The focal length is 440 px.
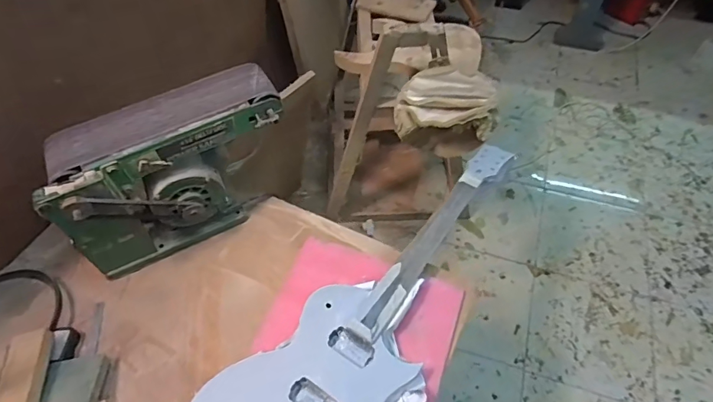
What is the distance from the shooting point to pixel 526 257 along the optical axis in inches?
65.59

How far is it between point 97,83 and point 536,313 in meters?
1.469

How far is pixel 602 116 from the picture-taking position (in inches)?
83.07

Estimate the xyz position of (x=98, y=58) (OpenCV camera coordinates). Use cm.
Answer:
(-52.4, -28.8, 89.0)

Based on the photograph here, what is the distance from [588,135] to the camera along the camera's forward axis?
2005 millimetres

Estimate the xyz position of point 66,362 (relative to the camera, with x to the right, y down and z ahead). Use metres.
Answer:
(-0.506, 0.281, 0.765)

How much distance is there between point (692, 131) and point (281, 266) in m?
2.039

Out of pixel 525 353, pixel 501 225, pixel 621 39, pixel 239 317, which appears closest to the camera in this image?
pixel 239 317

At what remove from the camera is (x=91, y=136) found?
0.743 m

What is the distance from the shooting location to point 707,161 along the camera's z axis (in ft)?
6.172

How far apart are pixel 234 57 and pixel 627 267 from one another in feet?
5.062

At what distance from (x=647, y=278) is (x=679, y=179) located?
534mm

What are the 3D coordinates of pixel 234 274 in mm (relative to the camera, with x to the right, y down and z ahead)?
(-248, 148, 888)

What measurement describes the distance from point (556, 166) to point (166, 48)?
1616mm

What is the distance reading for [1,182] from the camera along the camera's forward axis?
0.825 metres

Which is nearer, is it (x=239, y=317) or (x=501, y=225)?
(x=239, y=317)

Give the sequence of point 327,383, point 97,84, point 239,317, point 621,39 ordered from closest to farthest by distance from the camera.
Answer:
point 327,383 → point 239,317 → point 97,84 → point 621,39

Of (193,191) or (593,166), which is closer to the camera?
(193,191)

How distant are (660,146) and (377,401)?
1912mm

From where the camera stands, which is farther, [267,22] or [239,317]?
[267,22]

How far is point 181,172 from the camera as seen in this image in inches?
32.38

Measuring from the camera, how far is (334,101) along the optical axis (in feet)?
6.655

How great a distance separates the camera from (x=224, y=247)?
0.931 meters
